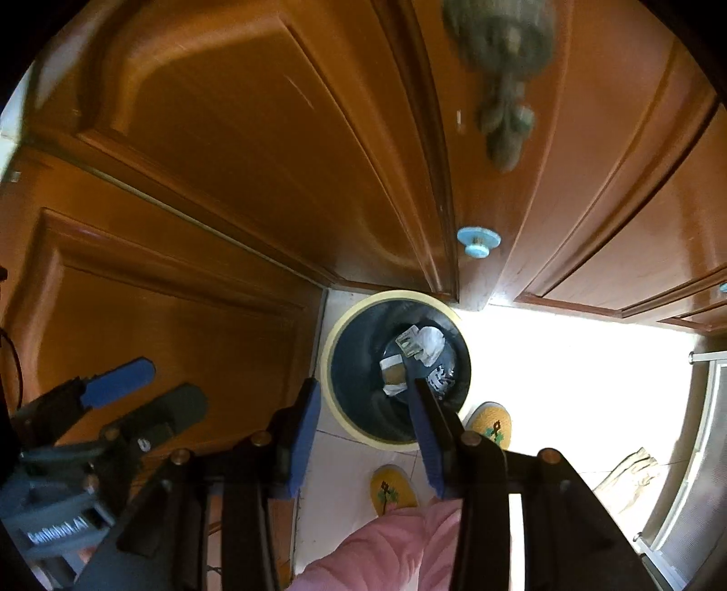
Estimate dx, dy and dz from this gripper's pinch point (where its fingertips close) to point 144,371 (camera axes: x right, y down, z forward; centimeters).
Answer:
(-14.3, 0.2, 0.6)

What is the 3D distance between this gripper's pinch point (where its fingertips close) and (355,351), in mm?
382

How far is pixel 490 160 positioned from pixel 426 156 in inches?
1.48

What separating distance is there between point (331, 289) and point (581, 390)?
65.0 centimetres

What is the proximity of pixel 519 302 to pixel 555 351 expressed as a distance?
17.8 centimetres

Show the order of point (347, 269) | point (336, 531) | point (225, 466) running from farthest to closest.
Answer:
point (336, 531)
point (347, 269)
point (225, 466)

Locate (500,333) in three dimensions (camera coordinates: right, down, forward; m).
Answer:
(0.298, 0.045, 0.554)

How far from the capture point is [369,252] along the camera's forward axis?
339mm

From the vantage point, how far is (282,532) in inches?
21.91

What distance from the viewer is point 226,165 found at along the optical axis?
17.1 centimetres

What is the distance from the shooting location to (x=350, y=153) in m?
0.146

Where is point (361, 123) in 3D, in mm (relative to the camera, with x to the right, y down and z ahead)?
(-2, -95, 117)

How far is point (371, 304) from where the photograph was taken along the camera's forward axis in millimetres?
430

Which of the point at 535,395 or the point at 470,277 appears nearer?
the point at 470,277

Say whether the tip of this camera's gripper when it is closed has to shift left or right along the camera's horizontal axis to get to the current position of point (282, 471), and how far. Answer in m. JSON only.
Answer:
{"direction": "left", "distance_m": 0.025}

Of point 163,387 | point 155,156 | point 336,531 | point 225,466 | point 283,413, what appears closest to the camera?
point 225,466

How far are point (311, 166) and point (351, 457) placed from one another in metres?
0.643

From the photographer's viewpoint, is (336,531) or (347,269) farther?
(336,531)

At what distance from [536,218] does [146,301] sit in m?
0.388

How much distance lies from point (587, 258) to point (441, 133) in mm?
229

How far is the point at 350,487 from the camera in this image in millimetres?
609

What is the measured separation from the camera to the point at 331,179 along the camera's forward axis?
182mm

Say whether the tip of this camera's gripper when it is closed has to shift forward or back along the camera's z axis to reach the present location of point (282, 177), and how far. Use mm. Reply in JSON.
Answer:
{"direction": "forward", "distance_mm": 58}

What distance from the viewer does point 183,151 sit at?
0.147 meters

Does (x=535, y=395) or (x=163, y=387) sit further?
(x=535, y=395)

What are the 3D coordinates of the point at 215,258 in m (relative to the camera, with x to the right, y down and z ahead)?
(-0.205, -0.074, 0.339)

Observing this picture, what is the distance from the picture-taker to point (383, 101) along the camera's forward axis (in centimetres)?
9.8
